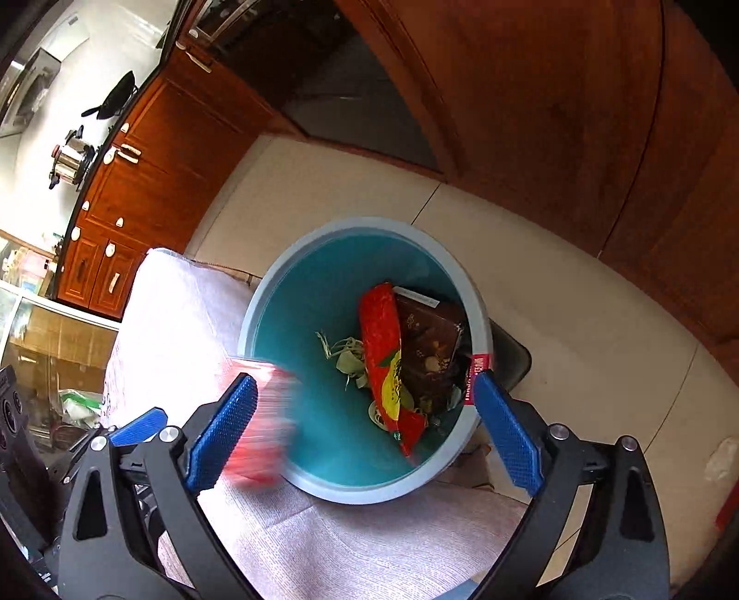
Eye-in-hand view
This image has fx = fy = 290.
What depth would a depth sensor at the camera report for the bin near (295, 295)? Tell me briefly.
Maybe 30.1 cm.
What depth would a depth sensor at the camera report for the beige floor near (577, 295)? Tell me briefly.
Maybe 46.3 cm.
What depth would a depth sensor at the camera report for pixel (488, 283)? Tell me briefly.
Maybe 57.1 cm.
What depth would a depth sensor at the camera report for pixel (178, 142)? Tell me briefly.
Maybe 95.8 cm.
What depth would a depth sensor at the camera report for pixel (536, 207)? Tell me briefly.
Maybe 44.2 cm.
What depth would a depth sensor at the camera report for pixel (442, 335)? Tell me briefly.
Maybe 30.7 cm.
